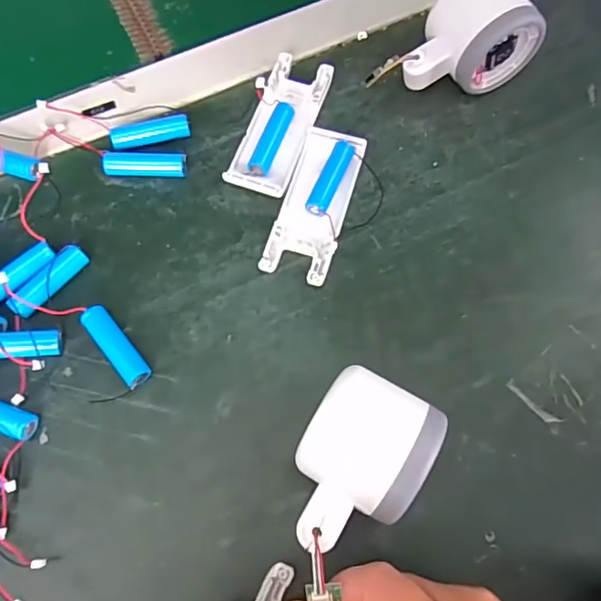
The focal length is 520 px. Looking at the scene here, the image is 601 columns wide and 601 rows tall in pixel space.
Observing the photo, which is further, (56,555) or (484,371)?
(484,371)

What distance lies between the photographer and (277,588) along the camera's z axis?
0.244 metres

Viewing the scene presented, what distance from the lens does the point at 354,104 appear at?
36.2 centimetres

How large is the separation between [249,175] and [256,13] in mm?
158

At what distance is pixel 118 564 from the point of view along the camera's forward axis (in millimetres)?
262

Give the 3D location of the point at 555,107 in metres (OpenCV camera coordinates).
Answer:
(0.176, -0.133, 0.364)

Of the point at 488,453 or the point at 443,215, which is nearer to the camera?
the point at 488,453

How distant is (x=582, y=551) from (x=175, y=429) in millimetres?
217

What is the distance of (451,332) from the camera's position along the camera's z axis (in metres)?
0.306

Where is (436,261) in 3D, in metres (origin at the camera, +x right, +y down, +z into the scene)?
(0.084, -0.024, 0.323)

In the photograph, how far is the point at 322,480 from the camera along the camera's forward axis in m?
0.243

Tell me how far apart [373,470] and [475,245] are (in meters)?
0.163

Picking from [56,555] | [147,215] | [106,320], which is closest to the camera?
[56,555]

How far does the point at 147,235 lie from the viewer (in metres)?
0.328

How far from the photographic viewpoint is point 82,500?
271mm

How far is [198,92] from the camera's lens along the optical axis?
367 mm

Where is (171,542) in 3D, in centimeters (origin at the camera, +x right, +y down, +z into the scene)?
(-6.6, 12.4, 26.6)

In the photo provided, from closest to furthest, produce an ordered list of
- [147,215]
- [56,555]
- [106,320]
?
[56,555], [106,320], [147,215]

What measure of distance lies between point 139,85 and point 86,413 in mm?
226

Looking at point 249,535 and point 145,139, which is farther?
point 145,139

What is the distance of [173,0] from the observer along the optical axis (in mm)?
396

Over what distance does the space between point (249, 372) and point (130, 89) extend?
216 millimetres

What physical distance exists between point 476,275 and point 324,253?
0.094 meters
